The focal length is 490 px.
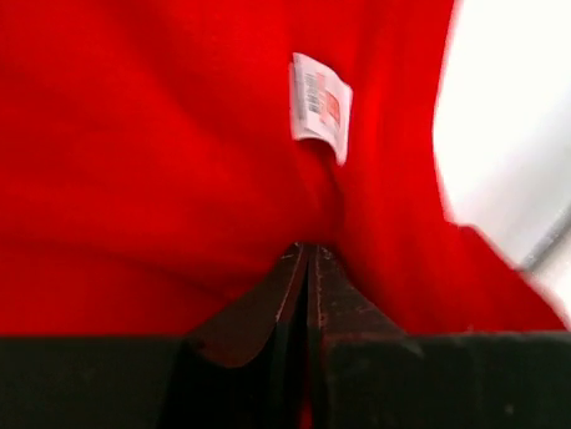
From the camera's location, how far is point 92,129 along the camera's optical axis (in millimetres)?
132

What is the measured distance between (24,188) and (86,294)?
33mm

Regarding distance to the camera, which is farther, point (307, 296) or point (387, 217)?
point (387, 217)

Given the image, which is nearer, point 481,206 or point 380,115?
point 380,115

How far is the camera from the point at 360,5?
14.0cm

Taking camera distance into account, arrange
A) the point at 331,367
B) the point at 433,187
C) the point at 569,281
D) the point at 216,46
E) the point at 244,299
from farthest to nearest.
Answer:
1. the point at 569,281
2. the point at 433,187
3. the point at 216,46
4. the point at 244,299
5. the point at 331,367

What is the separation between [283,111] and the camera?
0.135 meters

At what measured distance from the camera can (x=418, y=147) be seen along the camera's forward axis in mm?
151

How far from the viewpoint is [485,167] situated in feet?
0.532

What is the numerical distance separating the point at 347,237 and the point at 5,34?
4.06 inches

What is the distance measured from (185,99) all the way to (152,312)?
0.201 feet

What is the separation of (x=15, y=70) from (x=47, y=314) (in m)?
0.065

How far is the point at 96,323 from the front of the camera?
0.143 meters

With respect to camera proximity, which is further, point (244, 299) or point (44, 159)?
point (44, 159)

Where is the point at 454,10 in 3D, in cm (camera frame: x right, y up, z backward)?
(5.3, 6.3, -14.5)

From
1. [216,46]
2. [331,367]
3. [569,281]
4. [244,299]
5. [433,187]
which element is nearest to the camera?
[331,367]

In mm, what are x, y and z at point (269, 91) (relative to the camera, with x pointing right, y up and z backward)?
(-4, 34, -134)

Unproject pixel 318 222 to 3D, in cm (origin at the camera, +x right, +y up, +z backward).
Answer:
(1.0, -0.2, -14.3)

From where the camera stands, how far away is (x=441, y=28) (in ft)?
0.478

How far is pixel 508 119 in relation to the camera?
0.159 metres

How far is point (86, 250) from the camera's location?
0.455 ft

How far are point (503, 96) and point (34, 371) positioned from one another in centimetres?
16.0
